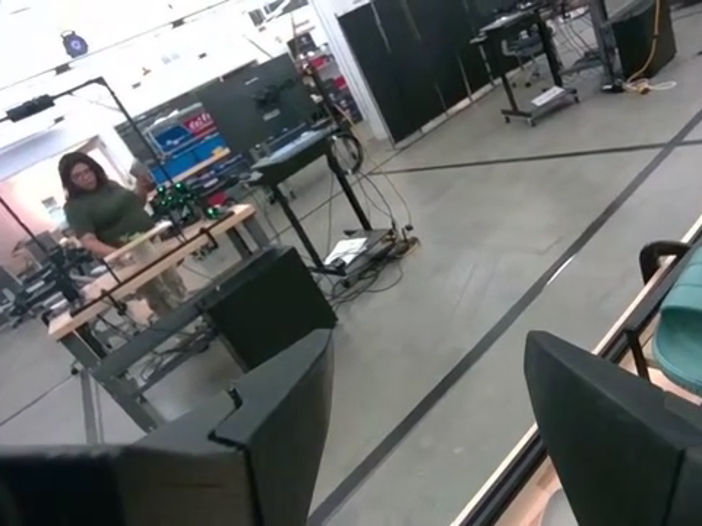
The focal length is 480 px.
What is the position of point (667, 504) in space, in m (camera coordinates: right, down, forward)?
(0.041, 0.031, 0.057)

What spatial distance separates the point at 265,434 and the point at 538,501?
524 millimetres

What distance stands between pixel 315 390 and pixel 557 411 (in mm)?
46

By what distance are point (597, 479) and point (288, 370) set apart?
54 mm

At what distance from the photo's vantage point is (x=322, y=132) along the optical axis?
262.4 centimetres

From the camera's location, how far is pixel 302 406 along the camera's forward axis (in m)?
0.08

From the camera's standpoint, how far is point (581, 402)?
0.08 m

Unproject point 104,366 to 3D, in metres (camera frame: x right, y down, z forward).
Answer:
(-1.102, 0.464, 2.199)

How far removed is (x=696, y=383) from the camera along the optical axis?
1.057ft

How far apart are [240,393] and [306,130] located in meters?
2.77

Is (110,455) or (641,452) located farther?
(641,452)

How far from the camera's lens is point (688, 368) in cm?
33.2

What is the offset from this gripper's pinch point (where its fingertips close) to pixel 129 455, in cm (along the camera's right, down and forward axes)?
(-3.5, -0.6, -7.1)

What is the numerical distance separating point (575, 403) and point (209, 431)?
60 millimetres

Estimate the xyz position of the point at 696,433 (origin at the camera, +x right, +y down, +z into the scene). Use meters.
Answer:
(0.045, 0.022, 0.057)

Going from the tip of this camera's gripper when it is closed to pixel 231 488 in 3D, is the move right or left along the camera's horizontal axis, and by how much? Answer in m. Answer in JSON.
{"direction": "left", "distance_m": 0.032}

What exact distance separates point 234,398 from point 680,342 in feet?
1.30

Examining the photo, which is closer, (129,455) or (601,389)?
(129,455)

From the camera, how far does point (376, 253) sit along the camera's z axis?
307.7cm

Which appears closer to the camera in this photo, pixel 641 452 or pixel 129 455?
pixel 129 455

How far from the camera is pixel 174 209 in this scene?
260.7cm

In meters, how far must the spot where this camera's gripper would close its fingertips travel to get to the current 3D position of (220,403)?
0.05

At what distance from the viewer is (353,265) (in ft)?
9.97

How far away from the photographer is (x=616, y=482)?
6.9 cm
